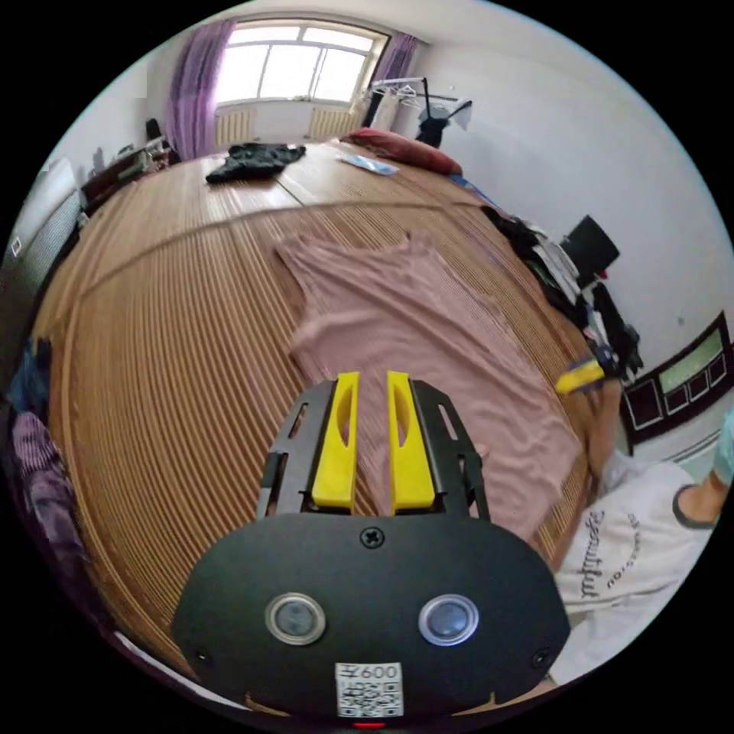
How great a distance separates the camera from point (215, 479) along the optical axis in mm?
218

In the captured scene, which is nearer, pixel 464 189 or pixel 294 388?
pixel 294 388

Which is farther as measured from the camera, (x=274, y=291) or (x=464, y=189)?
(x=464, y=189)

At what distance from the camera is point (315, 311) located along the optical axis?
0.352m

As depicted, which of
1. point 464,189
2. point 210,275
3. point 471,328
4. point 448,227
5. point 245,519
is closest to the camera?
point 245,519

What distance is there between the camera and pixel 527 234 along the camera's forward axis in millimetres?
726

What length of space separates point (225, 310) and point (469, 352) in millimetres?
468

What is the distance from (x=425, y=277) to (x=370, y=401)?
33.5 centimetres

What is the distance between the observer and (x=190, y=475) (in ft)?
0.681

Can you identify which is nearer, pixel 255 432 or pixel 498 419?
pixel 255 432

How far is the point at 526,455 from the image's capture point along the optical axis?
36.1 centimetres

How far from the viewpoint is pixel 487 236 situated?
27.27 inches

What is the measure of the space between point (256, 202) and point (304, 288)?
1.289 feet

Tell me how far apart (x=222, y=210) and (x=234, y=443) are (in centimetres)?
61.0

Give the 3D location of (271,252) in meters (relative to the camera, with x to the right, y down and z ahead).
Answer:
(-0.209, -0.254, 0.377)

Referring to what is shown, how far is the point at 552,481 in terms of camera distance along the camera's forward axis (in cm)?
35.4

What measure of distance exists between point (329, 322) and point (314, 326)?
0.088 feet

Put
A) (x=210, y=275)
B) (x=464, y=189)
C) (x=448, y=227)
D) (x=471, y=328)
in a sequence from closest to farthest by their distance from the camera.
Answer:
(x=210, y=275) < (x=471, y=328) < (x=448, y=227) < (x=464, y=189)

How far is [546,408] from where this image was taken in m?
0.425

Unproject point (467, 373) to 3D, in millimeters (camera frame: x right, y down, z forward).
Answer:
(185, -3, 396)

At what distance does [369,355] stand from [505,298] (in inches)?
19.31

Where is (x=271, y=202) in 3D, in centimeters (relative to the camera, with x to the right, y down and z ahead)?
(-28.5, -48.4, 45.0)

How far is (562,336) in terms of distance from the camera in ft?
1.932
